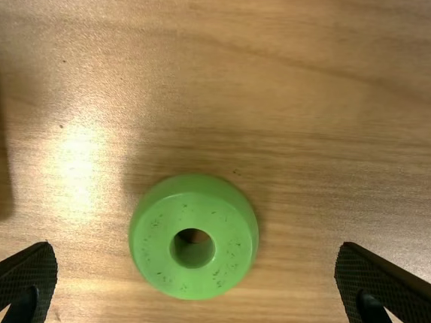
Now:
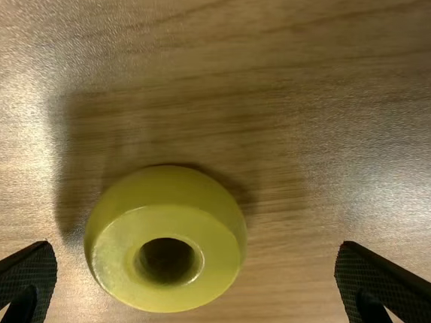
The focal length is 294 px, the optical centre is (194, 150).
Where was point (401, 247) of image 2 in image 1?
out of view
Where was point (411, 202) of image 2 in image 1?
out of view
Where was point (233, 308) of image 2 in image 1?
out of view
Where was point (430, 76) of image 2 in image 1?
out of view
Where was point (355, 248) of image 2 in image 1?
on the gripper
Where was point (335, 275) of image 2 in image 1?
on the gripper
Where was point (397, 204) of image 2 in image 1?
out of view
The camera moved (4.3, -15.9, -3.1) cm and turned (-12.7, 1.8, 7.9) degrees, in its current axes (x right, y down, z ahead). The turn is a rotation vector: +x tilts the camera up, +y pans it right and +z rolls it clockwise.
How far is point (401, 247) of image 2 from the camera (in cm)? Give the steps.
In image 1: out of view, so can't triangulate
Estimated depth ≈ 11.2 cm
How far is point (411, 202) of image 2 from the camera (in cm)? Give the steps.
In image 1: out of view, so can't triangulate
Estimated depth ≈ 10.2 cm
